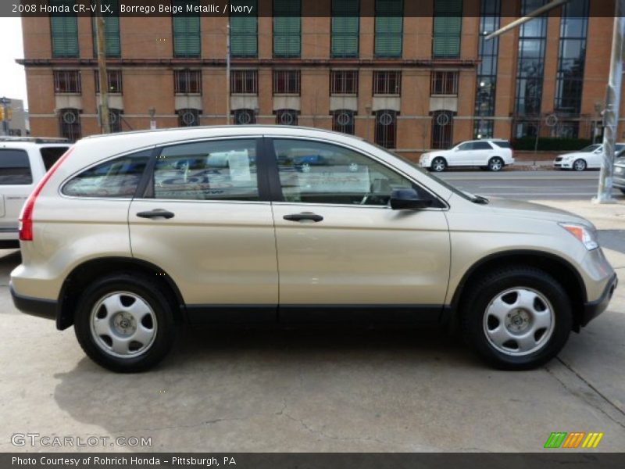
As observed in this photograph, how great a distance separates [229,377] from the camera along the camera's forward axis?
12.5 ft

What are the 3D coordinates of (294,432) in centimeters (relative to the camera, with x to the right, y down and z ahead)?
(-11, 115, 309)

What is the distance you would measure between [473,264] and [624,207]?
10745 millimetres

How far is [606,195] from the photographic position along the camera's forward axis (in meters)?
13.1

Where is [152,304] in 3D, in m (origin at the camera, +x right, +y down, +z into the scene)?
(-1.14, 0.50, 3.78)

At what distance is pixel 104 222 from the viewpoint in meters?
3.71

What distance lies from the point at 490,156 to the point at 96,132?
27.2 m

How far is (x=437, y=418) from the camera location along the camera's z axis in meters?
3.23

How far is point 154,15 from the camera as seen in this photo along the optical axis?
37.7 meters

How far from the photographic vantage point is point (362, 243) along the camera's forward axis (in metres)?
3.71

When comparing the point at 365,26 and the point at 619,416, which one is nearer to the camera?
the point at 619,416

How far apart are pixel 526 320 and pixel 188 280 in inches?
96.1

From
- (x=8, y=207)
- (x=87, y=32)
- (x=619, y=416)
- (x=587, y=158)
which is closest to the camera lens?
(x=619, y=416)

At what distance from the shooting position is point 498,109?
41.7m

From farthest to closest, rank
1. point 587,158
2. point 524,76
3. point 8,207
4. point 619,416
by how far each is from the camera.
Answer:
point 524,76 > point 587,158 > point 8,207 > point 619,416

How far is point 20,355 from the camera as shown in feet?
13.9

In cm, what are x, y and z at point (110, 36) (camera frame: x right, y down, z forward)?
(-1451, -1423, 3816)

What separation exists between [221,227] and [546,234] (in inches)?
90.7

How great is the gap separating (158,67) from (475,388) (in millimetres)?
39002

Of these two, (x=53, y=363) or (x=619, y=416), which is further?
(x=53, y=363)

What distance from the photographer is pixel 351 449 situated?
291 centimetres

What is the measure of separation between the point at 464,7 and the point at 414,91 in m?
6.79

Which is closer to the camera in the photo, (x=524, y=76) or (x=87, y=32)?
(x=87, y=32)
